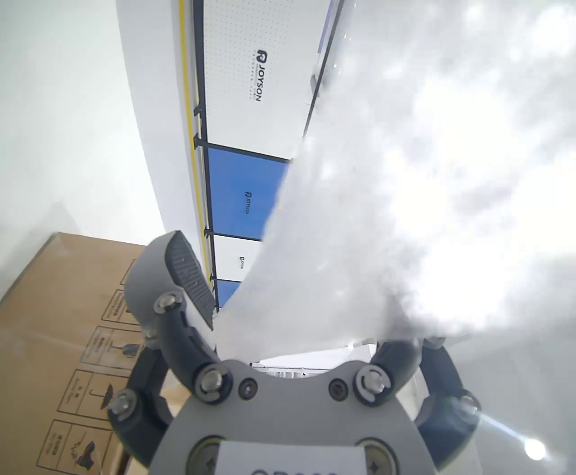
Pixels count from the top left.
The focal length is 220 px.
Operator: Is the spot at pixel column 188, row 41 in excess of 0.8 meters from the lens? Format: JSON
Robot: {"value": true}
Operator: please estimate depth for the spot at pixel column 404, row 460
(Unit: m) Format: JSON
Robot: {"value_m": 0.05}
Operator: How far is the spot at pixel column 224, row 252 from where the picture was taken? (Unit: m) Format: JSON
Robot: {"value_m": 3.82}
